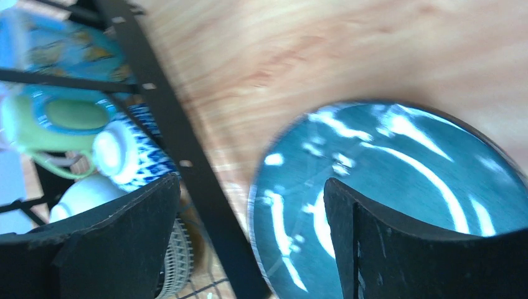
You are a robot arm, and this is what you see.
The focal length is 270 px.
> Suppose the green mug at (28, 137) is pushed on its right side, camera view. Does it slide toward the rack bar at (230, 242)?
no
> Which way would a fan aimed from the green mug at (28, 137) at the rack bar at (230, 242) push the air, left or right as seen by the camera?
right
